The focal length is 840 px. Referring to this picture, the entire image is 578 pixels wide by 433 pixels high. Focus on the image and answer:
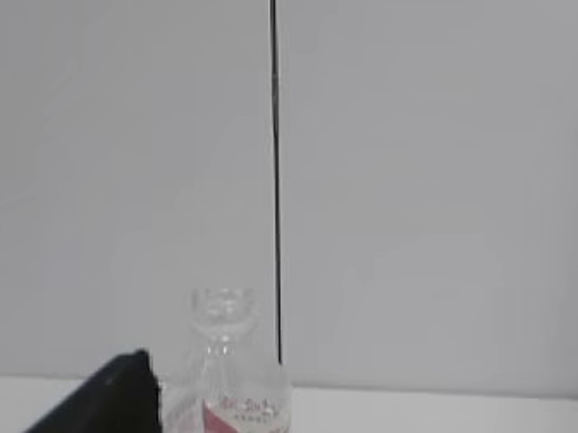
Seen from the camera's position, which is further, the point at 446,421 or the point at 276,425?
the point at 446,421

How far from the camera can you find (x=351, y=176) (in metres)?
0.67

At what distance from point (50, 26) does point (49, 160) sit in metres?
0.11

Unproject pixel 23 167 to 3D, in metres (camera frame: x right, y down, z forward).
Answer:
(-0.211, -0.039, 0.705)

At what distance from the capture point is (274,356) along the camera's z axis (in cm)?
73.3

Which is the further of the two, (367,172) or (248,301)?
(367,172)

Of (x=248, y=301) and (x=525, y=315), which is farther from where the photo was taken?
(x=525, y=315)

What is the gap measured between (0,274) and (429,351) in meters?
0.37

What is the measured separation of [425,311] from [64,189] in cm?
31.2

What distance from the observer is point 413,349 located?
28.18 inches

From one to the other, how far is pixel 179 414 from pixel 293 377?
1.123 feet

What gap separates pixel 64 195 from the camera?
2.325 feet

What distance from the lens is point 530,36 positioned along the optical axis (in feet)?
2.03

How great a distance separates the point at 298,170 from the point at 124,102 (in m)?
0.14

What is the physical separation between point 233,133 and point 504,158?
0.21m

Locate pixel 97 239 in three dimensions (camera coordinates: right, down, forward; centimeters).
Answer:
(-15.7, 1.9, 71.8)

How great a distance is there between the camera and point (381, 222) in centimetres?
68.2

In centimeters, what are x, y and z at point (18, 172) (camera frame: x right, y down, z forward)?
(-21.5, -3.5, 70.7)

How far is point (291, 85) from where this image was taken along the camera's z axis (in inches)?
25.75

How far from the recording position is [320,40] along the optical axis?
64.0 centimetres

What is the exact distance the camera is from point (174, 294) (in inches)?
28.58
